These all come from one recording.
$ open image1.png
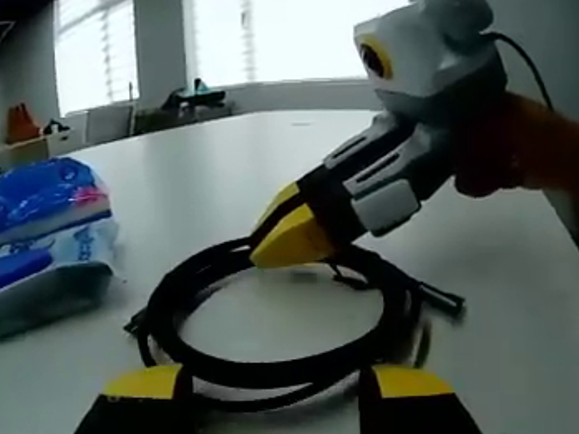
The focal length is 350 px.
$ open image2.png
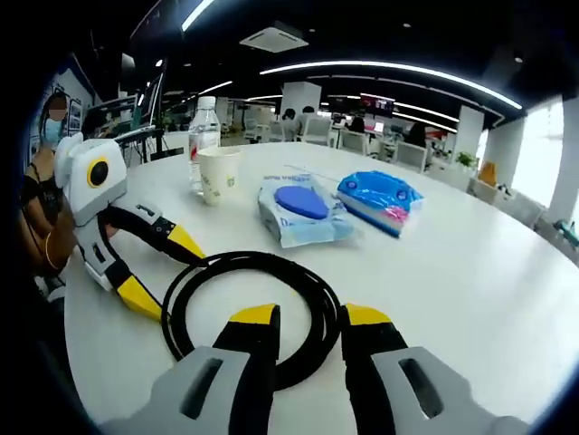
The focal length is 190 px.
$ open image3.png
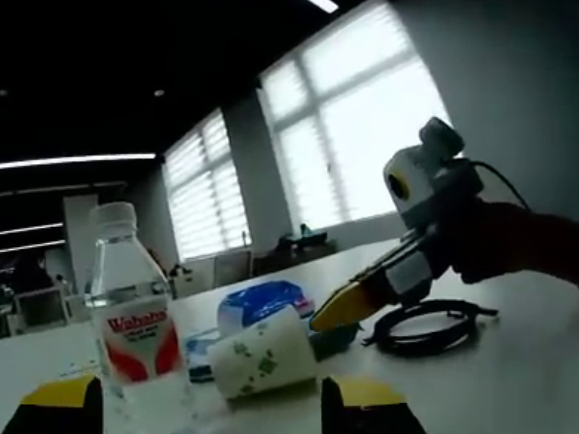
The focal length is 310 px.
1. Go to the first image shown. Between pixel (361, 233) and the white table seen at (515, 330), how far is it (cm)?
10.3
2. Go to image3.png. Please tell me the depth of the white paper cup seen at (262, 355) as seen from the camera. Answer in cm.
24.8
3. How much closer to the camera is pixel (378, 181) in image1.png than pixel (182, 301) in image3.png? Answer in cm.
72.5
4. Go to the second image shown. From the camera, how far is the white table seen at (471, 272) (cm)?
20.2
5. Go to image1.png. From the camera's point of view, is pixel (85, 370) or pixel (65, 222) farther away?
pixel (65, 222)
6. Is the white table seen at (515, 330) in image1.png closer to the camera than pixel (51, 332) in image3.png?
yes
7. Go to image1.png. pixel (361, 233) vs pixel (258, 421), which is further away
pixel (361, 233)
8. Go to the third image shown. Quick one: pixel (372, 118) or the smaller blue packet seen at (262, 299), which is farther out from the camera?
pixel (372, 118)
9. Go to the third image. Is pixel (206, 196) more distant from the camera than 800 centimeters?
no
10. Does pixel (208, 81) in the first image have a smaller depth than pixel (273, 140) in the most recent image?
yes
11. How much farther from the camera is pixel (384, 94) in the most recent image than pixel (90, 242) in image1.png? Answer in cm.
244.6
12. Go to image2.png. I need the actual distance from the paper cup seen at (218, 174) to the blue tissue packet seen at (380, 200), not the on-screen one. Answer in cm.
24.4
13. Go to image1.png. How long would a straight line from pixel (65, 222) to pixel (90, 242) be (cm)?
8.8
